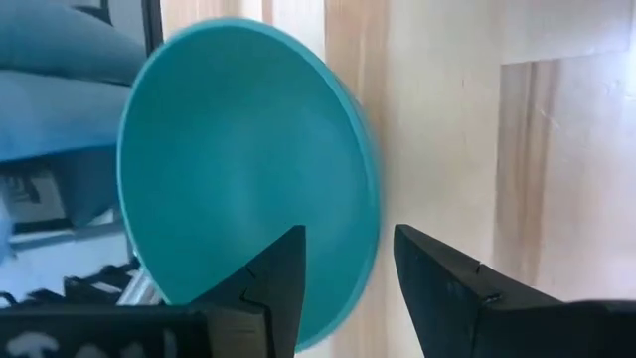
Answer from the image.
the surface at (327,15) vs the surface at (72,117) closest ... the surface at (327,15)
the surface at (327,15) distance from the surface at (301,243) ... 14.4 cm
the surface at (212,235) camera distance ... 19.7 cm
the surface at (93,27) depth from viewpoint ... 69.6 cm
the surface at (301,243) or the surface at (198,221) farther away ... the surface at (198,221)
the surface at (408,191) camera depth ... 17.4 cm
